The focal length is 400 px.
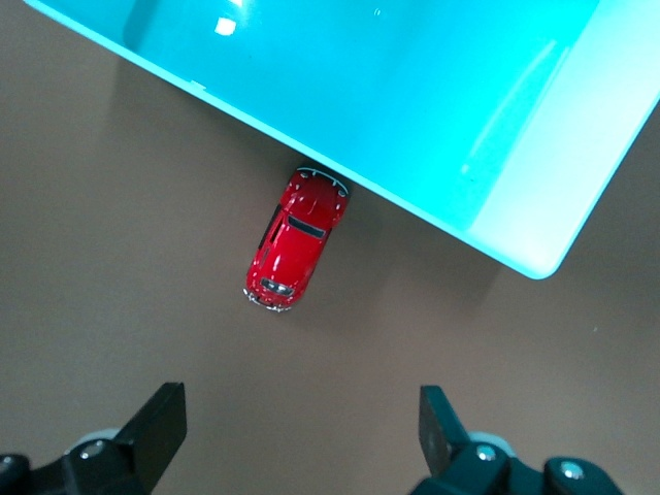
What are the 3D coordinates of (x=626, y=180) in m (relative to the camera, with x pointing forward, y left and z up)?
(0.363, -0.270, 0.063)

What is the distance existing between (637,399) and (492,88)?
1.190ft

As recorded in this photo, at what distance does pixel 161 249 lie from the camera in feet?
1.01

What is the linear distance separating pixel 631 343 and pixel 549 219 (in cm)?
22.8

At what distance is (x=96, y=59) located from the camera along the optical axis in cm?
27.2

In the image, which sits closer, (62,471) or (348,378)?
(62,471)

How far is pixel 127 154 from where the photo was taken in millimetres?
289

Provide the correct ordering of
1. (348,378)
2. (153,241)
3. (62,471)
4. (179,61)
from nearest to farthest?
(62,471) → (179,61) → (153,241) → (348,378)

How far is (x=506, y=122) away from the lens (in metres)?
0.33

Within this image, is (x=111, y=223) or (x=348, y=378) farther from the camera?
(x=348, y=378)

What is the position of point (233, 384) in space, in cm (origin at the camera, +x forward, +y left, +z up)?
(34.2, 8.5, -11.6)

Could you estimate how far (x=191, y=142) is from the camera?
0.967 feet

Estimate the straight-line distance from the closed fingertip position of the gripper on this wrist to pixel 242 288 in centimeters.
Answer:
17.6

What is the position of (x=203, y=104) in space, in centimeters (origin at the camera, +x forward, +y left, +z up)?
(29.0, 9.4, 10.5)

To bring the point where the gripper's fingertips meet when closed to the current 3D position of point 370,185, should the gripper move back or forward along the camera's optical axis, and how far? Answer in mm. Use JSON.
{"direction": "forward", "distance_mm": 57}

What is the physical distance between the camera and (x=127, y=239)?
30.2cm

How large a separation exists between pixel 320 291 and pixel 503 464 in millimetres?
245

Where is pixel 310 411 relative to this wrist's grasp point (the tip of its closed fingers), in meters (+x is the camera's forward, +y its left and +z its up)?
(0.196, 0.009, -0.087)

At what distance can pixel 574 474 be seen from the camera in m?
0.09

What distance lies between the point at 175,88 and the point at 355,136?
13.6 cm

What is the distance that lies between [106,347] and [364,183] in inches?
9.80

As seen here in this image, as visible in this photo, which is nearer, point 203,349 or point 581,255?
point 203,349

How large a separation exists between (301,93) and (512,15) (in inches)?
7.08

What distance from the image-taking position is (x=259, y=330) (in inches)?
13.22

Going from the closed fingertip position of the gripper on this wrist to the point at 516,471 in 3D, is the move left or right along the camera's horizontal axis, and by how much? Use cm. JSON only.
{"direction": "right", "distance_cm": 5.8}

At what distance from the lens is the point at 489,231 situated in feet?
1.06

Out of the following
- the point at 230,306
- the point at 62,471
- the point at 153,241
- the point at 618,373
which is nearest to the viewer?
the point at 62,471
